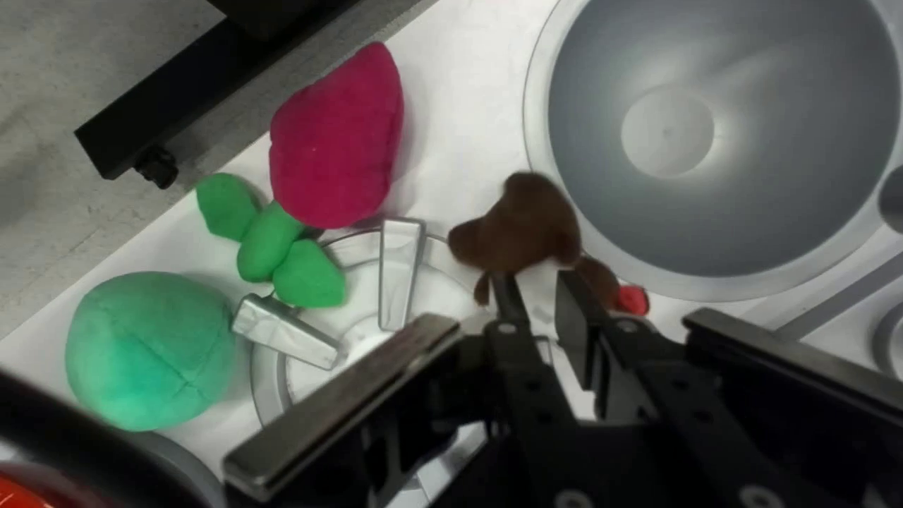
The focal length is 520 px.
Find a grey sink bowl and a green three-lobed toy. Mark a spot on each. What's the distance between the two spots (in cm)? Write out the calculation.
Grey sink bowl: pixel (706, 232), depth ≈ 22.9 cm
Green three-lobed toy: pixel (269, 243), depth ≈ 23.2 cm
Offset across the image ≈ 19.5 cm
Depth offset = 23.2 - 22.9 = 0.3 cm
Straight-line distance = √(offset across the image² + depth offset²) = √(19.5² + 0.3²) = 19.5 cm
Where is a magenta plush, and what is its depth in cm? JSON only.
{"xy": [336, 137], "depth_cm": 19.8}
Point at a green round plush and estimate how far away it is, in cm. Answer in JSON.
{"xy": [153, 350], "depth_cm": 19.7}
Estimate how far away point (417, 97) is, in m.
0.239
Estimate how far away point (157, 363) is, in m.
0.197
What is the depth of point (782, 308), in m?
0.225
